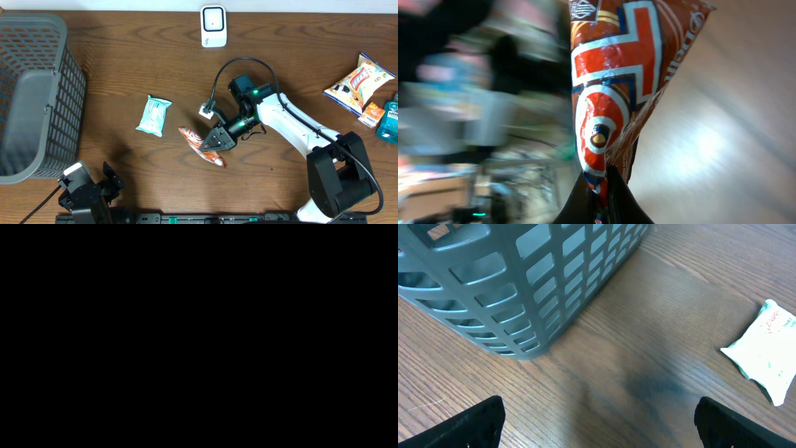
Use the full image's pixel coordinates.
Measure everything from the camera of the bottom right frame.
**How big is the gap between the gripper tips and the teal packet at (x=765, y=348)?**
0.261 metres

